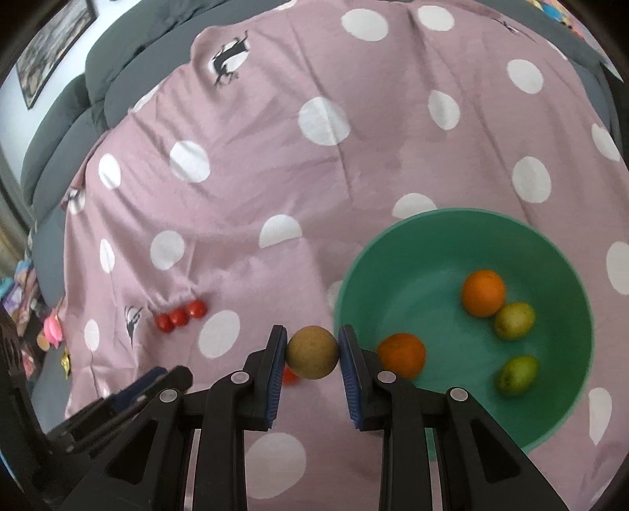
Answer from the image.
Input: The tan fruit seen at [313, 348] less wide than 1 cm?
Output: no
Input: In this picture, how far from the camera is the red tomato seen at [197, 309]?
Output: approx. 31 cm
